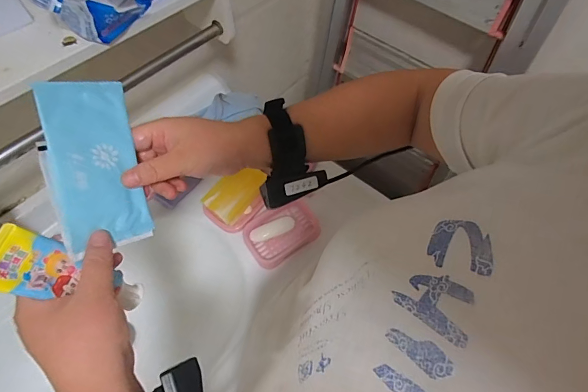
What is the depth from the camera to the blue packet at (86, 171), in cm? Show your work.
Edge pixels: (38, 82), (80, 261)
True size across the line of sight ≈ 15.4 cm
Size in the image = sqrt((80 - 38)^2 + (261 - 82)^2) = 184 px
Focal length ≈ 360 px
Distance from the camera = focal length * true size / size in the image = 360 * 15.4 / 184 = 30.1 cm
